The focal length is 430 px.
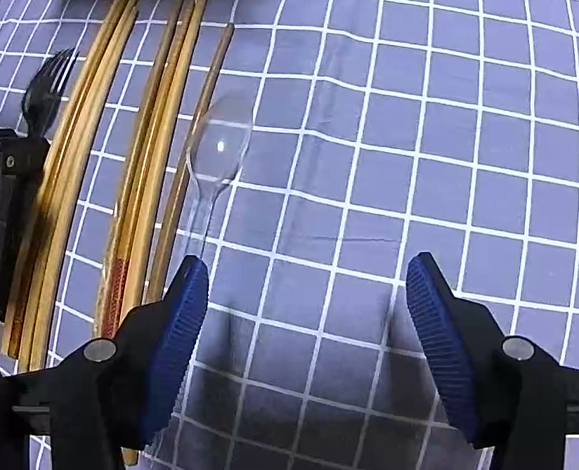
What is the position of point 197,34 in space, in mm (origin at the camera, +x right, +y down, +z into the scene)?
(-51, -107, 213)

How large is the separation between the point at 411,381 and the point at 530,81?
147mm

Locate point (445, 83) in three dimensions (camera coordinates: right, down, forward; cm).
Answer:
(7.3, -6.9, 18.3)

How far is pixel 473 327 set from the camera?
0.086 meters

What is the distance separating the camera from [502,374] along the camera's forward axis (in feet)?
0.242

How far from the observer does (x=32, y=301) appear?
206 millimetres

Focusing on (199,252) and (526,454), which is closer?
(526,454)

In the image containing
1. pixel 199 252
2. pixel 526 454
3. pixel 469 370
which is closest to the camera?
pixel 526 454

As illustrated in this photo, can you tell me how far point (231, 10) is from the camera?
21.2 cm

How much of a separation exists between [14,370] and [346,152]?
0.718 feet

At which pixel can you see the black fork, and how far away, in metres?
(43,98), 0.231 metres

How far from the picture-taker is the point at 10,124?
0.235m

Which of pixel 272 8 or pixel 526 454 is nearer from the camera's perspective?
pixel 526 454

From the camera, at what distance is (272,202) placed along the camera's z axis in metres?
0.191

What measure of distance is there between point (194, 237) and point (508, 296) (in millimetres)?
140

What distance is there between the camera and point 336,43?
19.6cm

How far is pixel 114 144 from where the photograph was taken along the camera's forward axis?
0.214m

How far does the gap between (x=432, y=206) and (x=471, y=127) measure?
0.041 meters
